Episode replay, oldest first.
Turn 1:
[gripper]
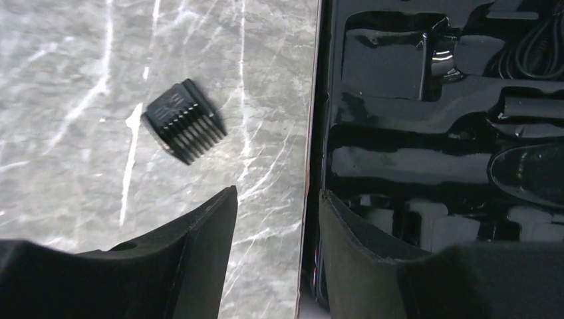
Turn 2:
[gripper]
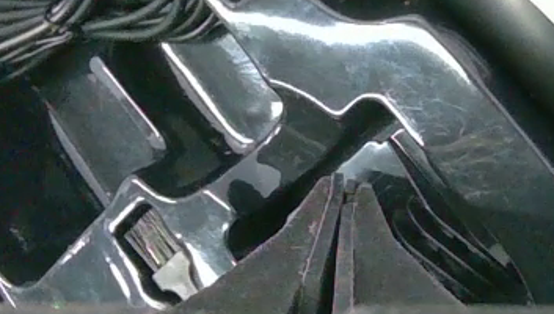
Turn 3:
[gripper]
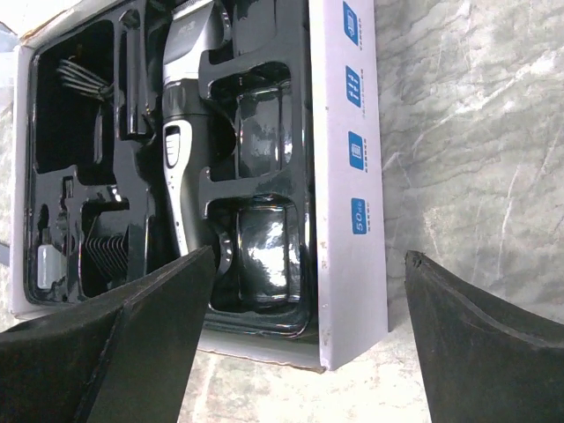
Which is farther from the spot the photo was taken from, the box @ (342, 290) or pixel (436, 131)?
pixel (436, 131)
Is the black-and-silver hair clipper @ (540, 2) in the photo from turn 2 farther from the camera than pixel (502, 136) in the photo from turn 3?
no
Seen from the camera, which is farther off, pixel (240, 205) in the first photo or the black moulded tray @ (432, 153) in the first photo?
pixel (240, 205) in the first photo
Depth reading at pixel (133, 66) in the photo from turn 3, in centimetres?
24.3 cm
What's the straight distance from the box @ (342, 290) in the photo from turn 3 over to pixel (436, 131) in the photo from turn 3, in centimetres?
9.2 cm
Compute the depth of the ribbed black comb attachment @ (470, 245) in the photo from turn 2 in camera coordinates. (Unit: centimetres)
13.9 cm
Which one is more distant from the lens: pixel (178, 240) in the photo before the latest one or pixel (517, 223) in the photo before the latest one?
pixel (178, 240) in the photo before the latest one
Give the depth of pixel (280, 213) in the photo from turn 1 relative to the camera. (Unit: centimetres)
22.8 cm
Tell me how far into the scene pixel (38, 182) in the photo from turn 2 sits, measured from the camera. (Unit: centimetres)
22.0 cm
